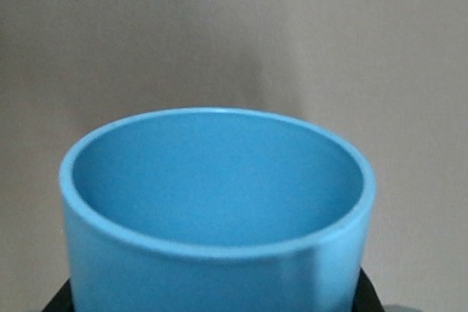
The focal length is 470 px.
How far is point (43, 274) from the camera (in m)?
0.217
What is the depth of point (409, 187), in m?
0.231
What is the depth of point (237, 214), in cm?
15.6
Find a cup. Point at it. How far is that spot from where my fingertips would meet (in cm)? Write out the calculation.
Where the fingertips would meet: pixel (220, 271), depth ≈ 16.4 cm
Cup: pixel (217, 222), depth ≈ 15.8 cm
Ahead = object depth − fingertip depth = 15.8 − 16.4 = -0.6 cm
Right of the fingertips ≈ -0.1 cm
Down from the fingertips ≈ -1.9 cm
Total distance = √(ahead² + right² + down²) = √((-0.6)² + (-0.1)² + (-1.9)²) = 2.0 cm
